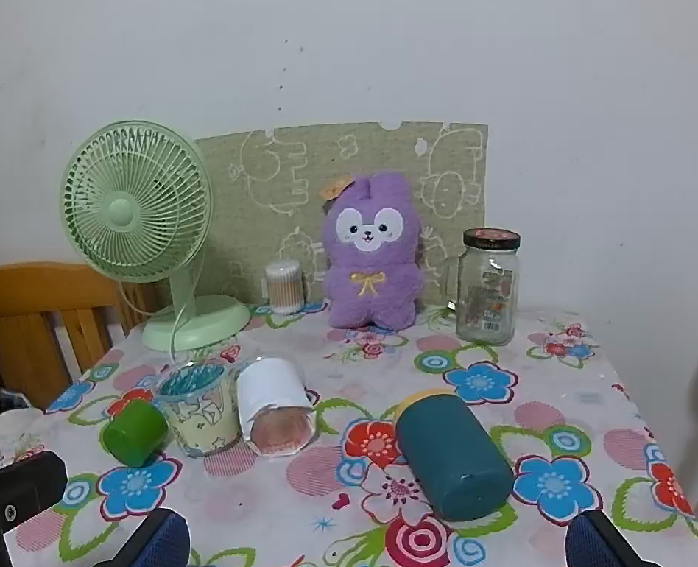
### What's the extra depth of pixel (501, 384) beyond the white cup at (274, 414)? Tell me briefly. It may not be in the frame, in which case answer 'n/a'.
0.101 metres behind.

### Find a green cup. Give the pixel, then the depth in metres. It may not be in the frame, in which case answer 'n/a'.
(134, 432), 0.363 metres

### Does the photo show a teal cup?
yes

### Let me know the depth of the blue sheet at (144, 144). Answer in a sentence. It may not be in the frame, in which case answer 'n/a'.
n/a

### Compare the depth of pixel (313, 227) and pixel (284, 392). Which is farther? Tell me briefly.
Pixel (313, 227), by depth.

